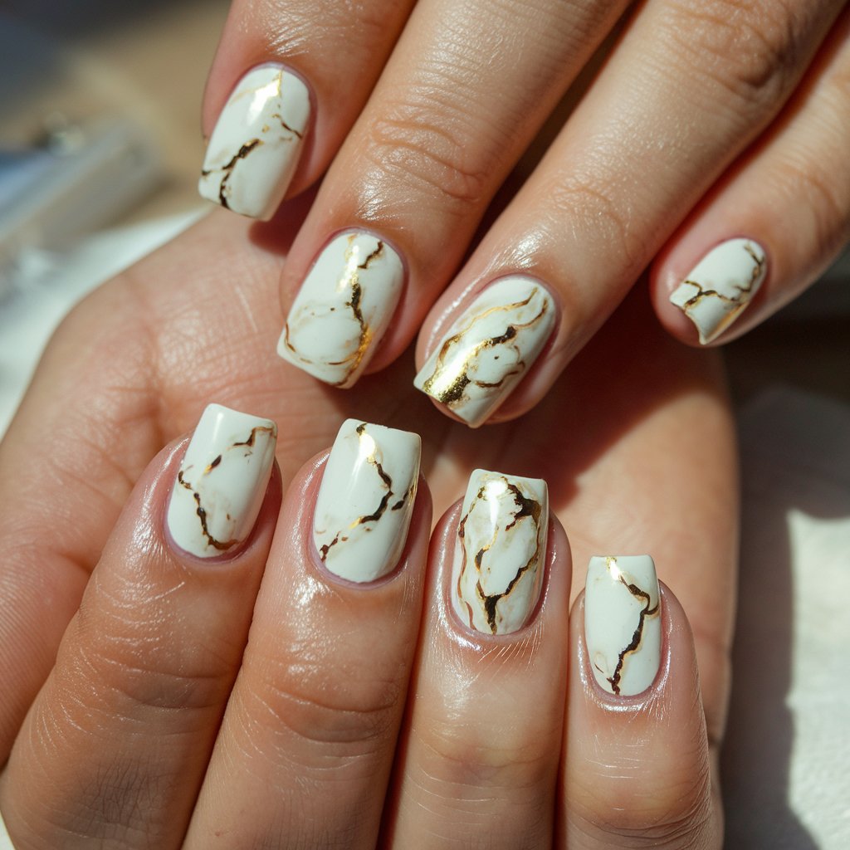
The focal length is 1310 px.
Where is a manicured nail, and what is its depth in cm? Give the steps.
Position in the image: (500, 551)
Opposite edges: (489, 632), (509, 476)
Apparent span = √((509 − 489)² + (632 − 476)²) = 157 px
True span ≈ 1.5 cm
Distance = focal length × true span / apparent span = 1310 × 1.5 / 157 = 12.5 cm
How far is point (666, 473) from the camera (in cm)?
15.3
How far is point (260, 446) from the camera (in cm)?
12.8
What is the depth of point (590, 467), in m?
0.153
